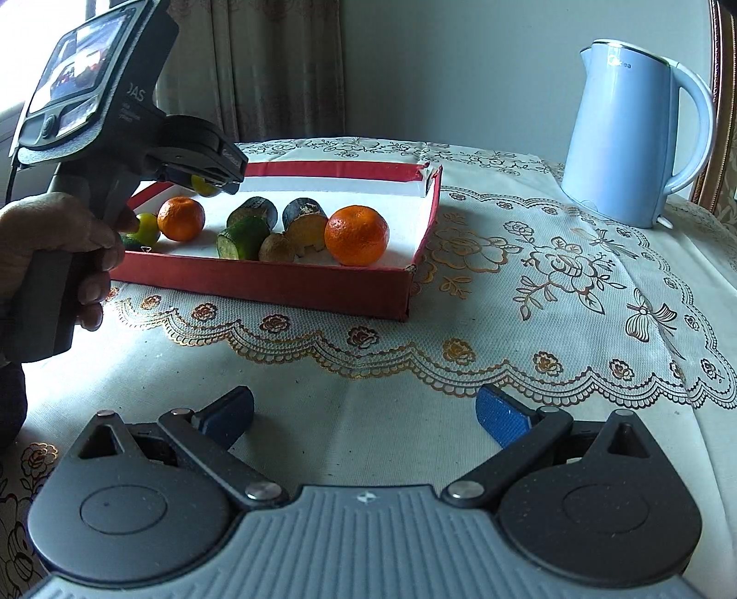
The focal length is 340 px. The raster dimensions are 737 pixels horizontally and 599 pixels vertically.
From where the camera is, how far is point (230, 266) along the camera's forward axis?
191mm

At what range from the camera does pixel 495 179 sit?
0.404 m

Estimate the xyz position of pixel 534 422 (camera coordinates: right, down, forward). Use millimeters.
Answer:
(51, 35, 91)

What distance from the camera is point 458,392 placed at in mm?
159

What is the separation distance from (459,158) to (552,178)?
14.6 centimetres

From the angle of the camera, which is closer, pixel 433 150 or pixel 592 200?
pixel 592 200

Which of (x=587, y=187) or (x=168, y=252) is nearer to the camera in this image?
(x=168, y=252)

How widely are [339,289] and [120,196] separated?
0.138 metres

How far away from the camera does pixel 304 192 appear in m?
0.348

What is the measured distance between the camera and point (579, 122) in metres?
0.341

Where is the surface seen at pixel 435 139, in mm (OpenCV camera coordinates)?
(241, -579, 1077)

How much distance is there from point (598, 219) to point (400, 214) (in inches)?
9.68

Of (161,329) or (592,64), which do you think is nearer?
(161,329)

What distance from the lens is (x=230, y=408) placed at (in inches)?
4.34

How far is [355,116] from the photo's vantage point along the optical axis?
119.7 centimetres

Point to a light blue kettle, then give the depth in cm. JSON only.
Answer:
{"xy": [631, 134], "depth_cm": 27.4}

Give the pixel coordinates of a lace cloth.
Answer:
[553,295]

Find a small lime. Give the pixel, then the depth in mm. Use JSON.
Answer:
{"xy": [146, 228], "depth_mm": 257}

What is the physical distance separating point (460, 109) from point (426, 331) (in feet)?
3.455

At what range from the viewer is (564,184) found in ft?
1.304
